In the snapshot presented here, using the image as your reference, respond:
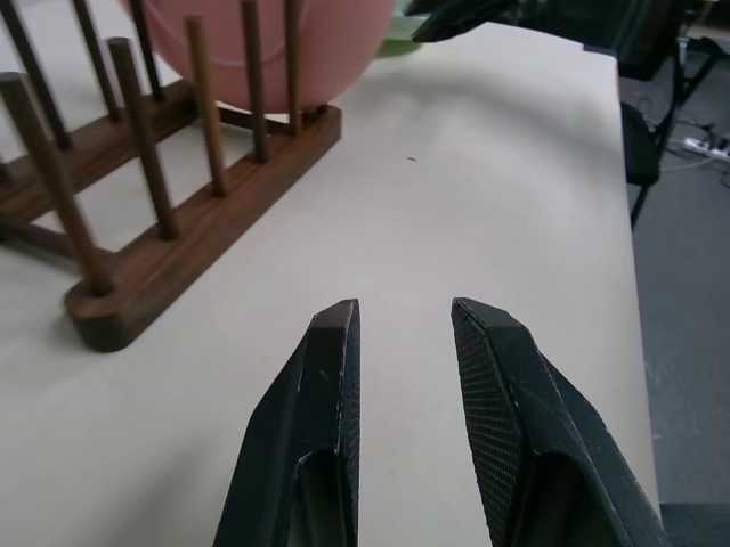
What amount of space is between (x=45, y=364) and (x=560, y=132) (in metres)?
0.365

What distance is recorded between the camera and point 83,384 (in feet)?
0.516

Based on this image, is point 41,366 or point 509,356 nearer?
point 509,356

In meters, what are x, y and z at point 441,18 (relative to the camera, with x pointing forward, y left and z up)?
(0.345, -0.059, 0.200)

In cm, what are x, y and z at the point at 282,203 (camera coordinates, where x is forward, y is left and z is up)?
(24.9, 4.6, 4.0)

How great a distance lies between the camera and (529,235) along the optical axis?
24.9cm

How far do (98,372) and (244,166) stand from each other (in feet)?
0.407

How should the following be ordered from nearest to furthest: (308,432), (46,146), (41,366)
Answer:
1. (308,432)
2. (46,146)
3. (41,366)

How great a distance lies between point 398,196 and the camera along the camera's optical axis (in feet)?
0.868

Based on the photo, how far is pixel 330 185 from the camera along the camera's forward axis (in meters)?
0.267

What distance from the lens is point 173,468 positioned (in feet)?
0.454

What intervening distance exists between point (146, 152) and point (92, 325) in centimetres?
6.5

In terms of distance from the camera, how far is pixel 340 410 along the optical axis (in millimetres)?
65

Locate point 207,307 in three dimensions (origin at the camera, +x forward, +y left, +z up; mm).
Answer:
(190, 67, -13)

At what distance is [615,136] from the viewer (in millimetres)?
364

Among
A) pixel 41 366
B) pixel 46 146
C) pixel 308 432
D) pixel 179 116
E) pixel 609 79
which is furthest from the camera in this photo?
pixel 609 79

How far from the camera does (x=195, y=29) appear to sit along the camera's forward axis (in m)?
0.166

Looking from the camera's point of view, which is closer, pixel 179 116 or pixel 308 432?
pixel 308 432

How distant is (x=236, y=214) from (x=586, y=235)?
19.3 centimetres

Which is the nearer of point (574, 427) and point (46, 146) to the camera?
point (574, 427)

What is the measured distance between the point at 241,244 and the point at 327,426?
17.3 centimetres

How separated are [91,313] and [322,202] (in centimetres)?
13.3

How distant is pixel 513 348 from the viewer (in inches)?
2.93
